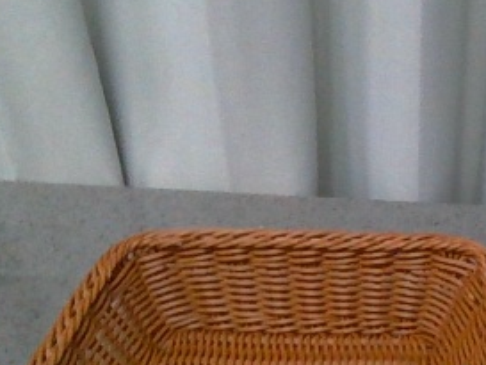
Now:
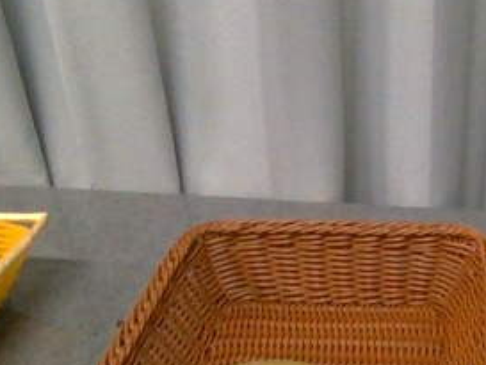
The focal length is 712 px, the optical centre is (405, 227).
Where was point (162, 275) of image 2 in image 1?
[76, 308]
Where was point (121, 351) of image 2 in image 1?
out of view
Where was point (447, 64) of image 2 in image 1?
[439, 32]
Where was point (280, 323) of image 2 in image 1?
[231, 361]
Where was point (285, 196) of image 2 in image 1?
[247, 190]
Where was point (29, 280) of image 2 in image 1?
out of view
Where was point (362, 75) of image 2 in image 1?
[336, 45]
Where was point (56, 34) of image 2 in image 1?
out of view
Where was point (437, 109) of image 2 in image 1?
[426, 86]
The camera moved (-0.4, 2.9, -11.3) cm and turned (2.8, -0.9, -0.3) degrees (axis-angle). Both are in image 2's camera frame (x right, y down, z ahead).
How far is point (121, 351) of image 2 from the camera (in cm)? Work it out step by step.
In image 1: out of view, so can't triangulate
Depth ~ 43.4 cm
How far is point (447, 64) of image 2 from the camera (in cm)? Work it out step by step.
In image 1: (439, 32)
Lens distortion: small
With the camera's turn undone = (439, 32) rotated by (-2.8, 0.9, 0.3) degrees = (451, 69)
Disparity in y = 69 - 64 = 5 px, too small to triangulate
Depth ~ 66.3 cm
